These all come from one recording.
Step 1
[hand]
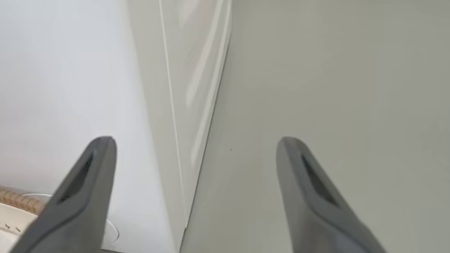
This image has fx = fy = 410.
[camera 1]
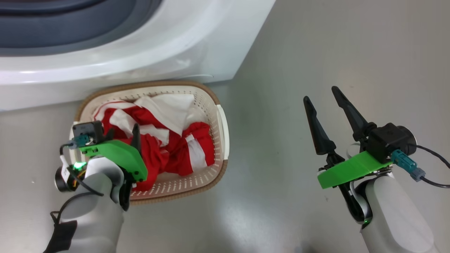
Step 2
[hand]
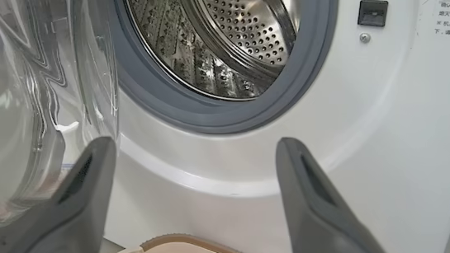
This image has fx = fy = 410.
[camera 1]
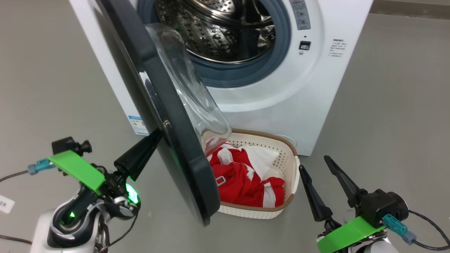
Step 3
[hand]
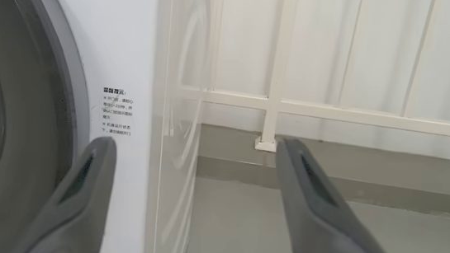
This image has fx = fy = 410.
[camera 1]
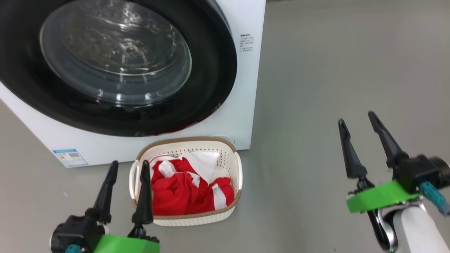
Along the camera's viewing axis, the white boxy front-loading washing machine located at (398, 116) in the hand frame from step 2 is 37.2 cm out.
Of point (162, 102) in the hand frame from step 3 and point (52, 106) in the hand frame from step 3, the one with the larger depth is point (162, 102) in the hand frame from step 3.
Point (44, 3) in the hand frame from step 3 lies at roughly 33.2 cm from the camera.
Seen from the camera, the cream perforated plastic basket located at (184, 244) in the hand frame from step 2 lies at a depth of 58.4 cm.
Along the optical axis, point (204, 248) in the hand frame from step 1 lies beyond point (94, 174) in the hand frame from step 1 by 39.2 cm.
